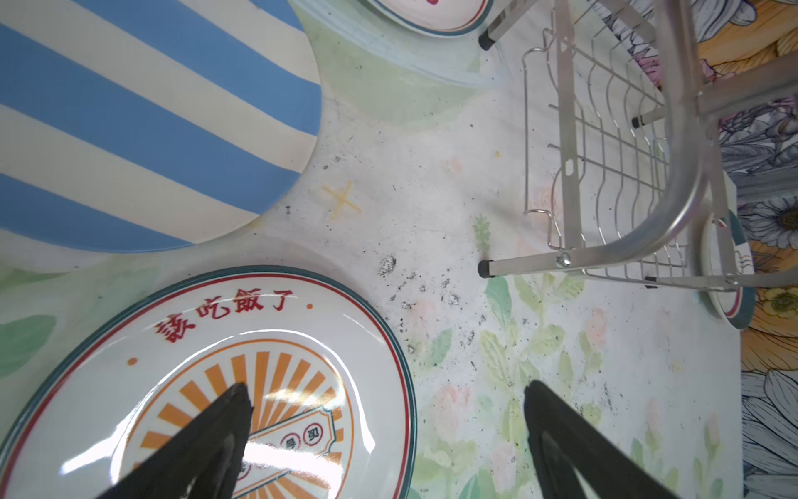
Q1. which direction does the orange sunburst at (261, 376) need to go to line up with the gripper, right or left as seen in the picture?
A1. Right

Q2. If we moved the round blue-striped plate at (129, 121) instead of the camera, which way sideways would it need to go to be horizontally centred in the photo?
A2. Right

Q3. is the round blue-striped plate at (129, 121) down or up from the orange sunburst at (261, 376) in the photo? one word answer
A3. Up

